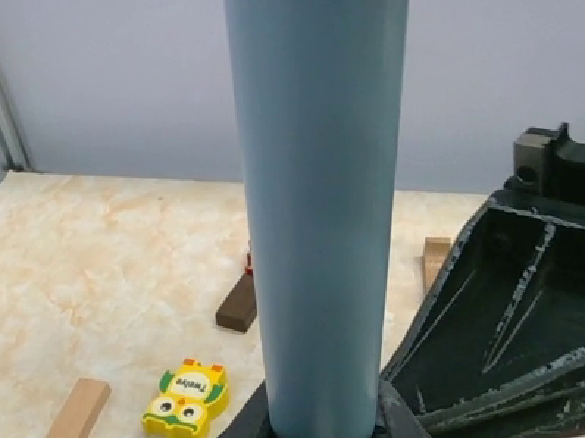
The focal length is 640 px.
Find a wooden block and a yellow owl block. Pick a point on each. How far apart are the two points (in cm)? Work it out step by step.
Wooden block: at (88, 396), depth ≈ 50.4 cm
Yellow owl block: at (193, 399), depth ≈ 49.4 cm
Gap in the image plane ≈ 8.5 cm
Depth gap = 50.4 - 49.4 = 1.0 cm
Distance = √(gap in the image plane² + depth gap²) = √(8.5² + 1.0²) = 8.6 cm
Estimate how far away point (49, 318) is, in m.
0.58
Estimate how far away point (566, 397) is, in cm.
16.6
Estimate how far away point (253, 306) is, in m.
0.58
